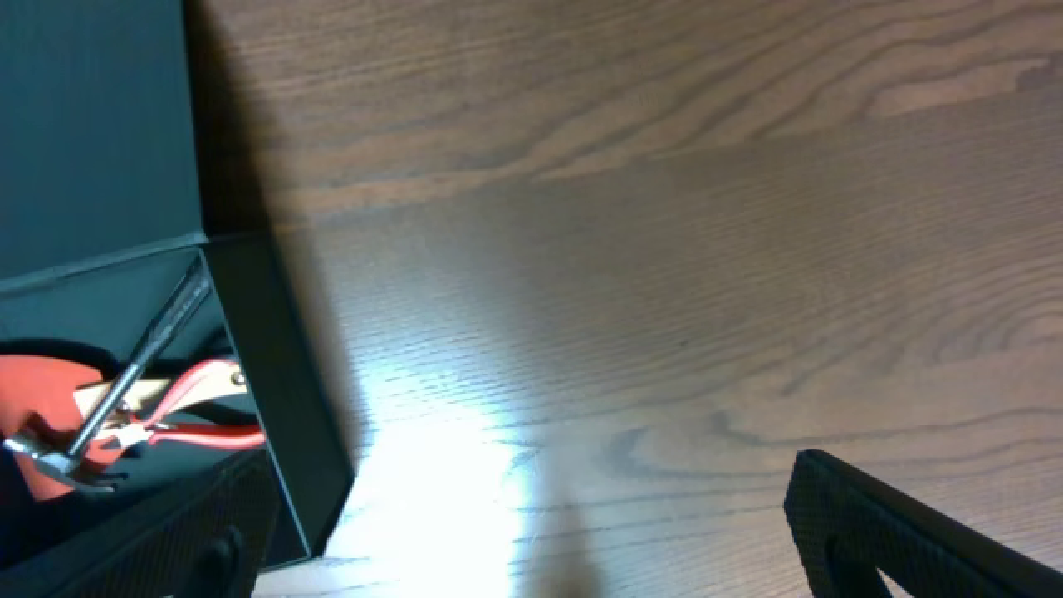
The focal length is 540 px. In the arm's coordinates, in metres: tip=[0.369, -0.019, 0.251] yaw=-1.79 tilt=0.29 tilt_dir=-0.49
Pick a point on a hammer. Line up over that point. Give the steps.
Hammer: at (60, 462)
Going straight down, the gripper lands at: (496, 288)
Error right in the picture ≈ -0.270 m
Error up in the picture ≈ -0.104 m
Picture right, in the arm's axes = (cos(yaw), sin(yaw)) = (cos(-1.79), sin(-1.79)) = (-0.217, -0.976)
Picture up, in the arm's axes = (-sin(yaw), cos(yaw)) = (0.976, -0.217)
Move = error right × picture right + error up × picture up = -0.270 × (-0.217, -0.976) + (-0.104) × (0.976, -0.217) = (-0.043, 0.286) m
Goal = tip + move = (0.369, -0.019) + (-0.043, 0.286) = (0.326, 0.267) m
Length of the move = √((-0.043)² + 0.286²) = 0.289 m
Lined up before the move (within 0.02 m)? 0.289 ≥ 0.02, so no
